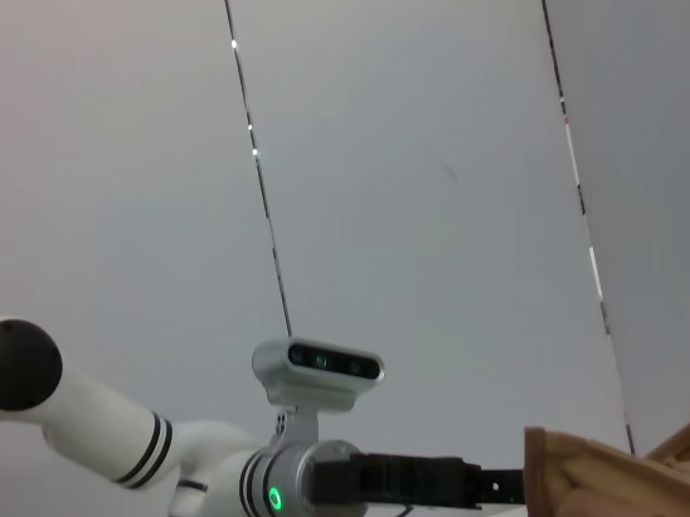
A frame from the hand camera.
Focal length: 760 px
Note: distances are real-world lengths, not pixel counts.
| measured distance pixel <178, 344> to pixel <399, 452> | 11.8in |
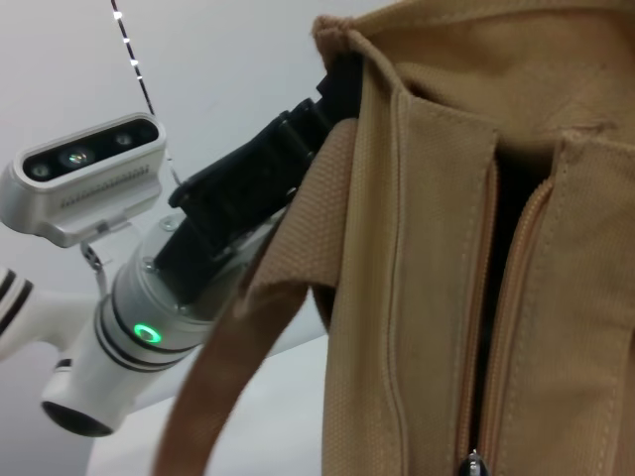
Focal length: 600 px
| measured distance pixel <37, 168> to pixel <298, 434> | 14.8in |
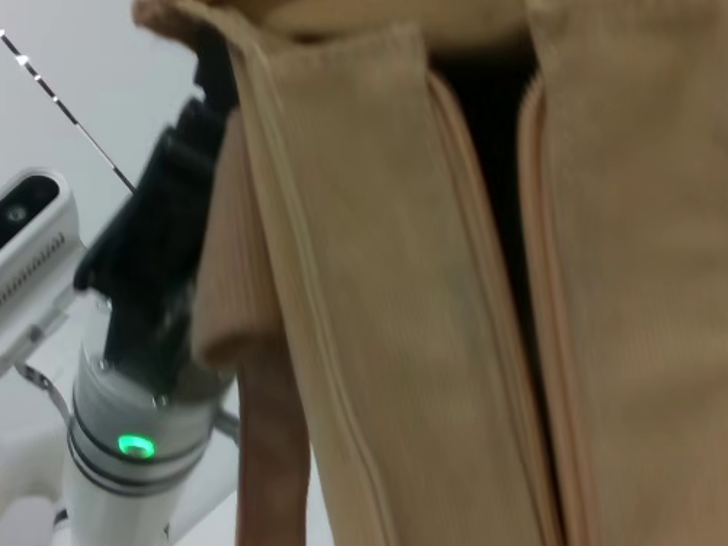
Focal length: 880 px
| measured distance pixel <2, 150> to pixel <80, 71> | 3.6in |
